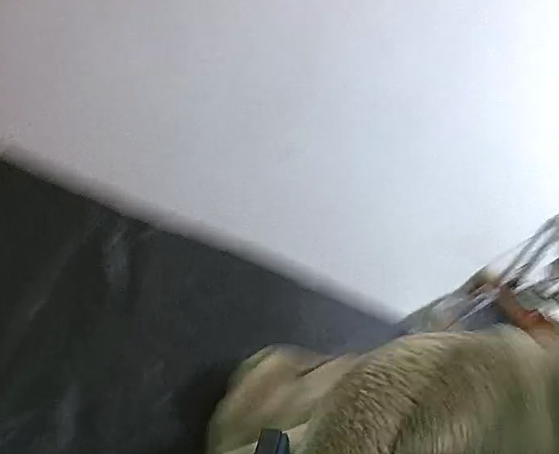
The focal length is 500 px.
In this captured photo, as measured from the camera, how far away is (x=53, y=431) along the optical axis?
0.725 feet

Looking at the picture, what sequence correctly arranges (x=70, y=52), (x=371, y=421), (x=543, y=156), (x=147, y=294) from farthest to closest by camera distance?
(x=543, y=156) > (x=70, y=52) > (x=147, y=294) > (x=371, y=421)

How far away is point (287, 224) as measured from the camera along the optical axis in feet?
5.545

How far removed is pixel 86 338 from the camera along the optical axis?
0.291 meters

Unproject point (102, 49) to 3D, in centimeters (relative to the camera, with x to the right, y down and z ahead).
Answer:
(-54.5, -55.4, 137.7)

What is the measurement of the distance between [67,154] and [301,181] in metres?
0.777

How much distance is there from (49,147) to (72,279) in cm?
133.7

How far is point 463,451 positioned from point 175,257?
1.183ft

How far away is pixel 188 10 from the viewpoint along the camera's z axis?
1.357 meters

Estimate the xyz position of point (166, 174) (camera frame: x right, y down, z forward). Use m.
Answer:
(-0.366, -0.176, 1.564)

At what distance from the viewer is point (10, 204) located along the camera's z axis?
359 millimetres

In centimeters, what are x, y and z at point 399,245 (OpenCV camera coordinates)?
(43.9, 6.5, 177.7)

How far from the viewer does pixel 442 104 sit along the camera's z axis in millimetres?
1551

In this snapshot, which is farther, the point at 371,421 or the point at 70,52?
the point at 70,52

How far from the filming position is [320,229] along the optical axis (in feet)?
5.610

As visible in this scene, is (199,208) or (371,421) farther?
(199,208)

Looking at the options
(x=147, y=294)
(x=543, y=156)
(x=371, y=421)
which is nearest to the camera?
(x=371, y=421)

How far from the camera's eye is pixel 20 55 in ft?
4.436

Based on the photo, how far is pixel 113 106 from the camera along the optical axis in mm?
1453

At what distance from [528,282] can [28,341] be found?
205.5 cm

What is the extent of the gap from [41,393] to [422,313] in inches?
72.53

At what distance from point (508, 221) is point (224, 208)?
1.083 m
